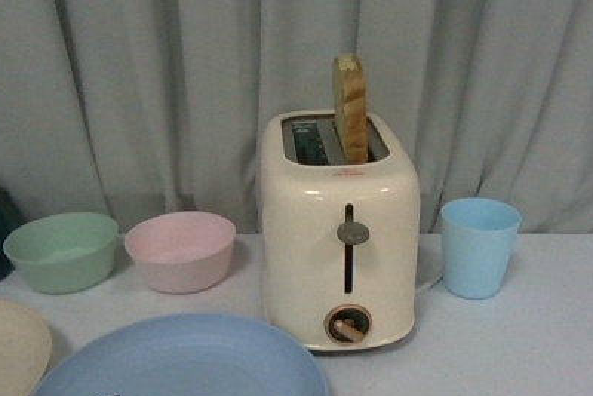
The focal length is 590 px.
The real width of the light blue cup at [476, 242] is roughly 6 cm.
